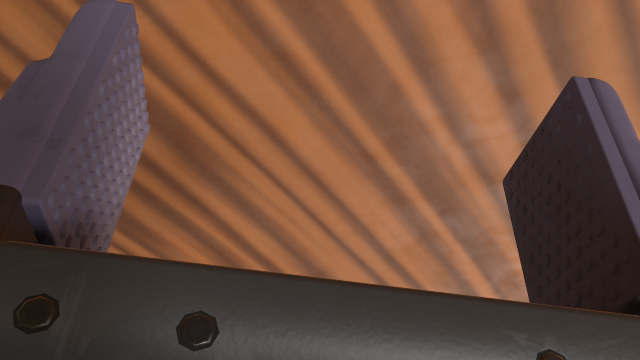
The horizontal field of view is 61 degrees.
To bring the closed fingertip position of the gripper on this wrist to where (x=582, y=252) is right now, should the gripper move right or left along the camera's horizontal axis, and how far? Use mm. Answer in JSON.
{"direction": "right", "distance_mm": 46}

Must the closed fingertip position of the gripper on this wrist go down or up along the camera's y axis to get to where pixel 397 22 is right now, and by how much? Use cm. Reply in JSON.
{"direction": "up", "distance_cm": 7.6}

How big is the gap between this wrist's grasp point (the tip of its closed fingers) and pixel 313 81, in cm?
23.4

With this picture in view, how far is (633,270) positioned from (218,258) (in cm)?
47.3

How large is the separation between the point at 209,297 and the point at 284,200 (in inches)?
15.55

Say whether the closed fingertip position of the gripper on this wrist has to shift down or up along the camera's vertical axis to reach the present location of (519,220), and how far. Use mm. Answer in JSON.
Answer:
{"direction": "down", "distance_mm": 28}

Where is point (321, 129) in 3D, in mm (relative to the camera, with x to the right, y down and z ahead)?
(1, -37, 393)

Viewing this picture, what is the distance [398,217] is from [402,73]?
0.519ft

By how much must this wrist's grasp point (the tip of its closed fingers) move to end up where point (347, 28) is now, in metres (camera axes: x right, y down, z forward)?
(0.011, -0.073, 0.197)

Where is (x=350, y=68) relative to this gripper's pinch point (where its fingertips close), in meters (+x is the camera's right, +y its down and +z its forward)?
(0.014, -0.054, 0.220)

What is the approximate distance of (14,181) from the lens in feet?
0.26

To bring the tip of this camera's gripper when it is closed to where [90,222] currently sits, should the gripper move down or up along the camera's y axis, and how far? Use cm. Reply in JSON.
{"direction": "down", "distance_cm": 2.6}

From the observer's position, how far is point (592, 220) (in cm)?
10.6

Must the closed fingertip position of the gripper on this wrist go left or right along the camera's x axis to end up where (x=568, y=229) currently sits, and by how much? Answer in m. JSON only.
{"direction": "right", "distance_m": 0.046}

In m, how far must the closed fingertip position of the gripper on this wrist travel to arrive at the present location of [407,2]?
0.20

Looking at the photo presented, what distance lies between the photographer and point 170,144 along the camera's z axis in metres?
0.41

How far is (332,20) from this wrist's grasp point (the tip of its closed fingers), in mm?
208

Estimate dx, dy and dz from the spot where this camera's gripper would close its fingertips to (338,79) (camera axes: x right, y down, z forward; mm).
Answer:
(6, -48, 227)

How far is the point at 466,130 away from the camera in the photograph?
38.8cm

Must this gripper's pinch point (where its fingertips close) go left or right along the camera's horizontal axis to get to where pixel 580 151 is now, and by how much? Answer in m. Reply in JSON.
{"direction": "right", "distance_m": 0.048}
